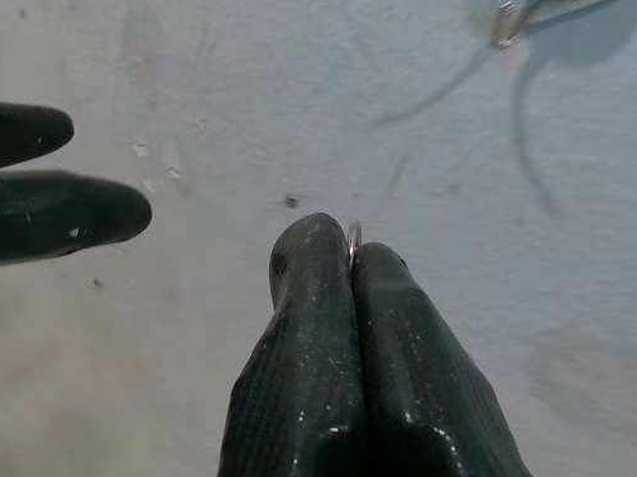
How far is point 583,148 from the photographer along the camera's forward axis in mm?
194

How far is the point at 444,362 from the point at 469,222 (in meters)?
0.173

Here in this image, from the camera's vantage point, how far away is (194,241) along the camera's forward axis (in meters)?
0.356

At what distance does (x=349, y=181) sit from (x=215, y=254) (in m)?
0.123

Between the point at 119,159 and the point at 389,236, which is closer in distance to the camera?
the point at 389,236

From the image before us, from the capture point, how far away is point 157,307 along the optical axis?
40.2 centimetres

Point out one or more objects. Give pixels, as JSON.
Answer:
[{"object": "metal key ring", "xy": [354, 235]}]

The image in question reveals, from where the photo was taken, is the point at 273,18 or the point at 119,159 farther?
the point at 119,159

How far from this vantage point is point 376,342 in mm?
67

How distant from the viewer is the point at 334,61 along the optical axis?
0.259m

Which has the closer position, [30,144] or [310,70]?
[30,144]

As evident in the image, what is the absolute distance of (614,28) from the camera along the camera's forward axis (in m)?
0.182

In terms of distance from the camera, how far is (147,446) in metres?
0.453

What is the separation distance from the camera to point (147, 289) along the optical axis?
408mm

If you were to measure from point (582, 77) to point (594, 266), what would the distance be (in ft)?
0.232

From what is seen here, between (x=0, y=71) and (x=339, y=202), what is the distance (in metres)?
0.444

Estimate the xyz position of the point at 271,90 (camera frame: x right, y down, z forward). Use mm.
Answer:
(-27, -83, 289)

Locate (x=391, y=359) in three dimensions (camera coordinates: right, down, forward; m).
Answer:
(0.009, 0.015, 0.063)
